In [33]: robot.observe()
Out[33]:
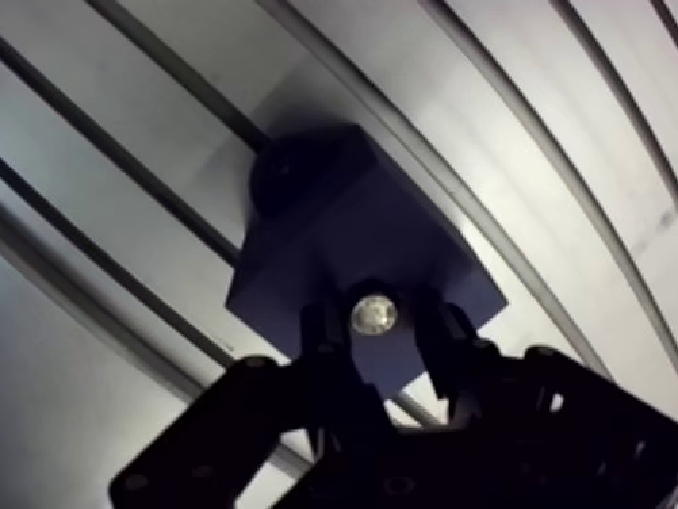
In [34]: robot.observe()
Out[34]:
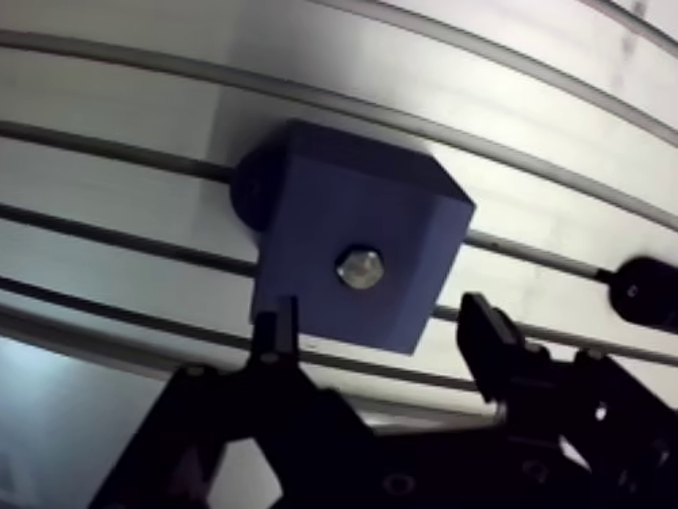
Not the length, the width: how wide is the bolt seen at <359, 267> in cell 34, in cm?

Just about 1.7 centimeters.

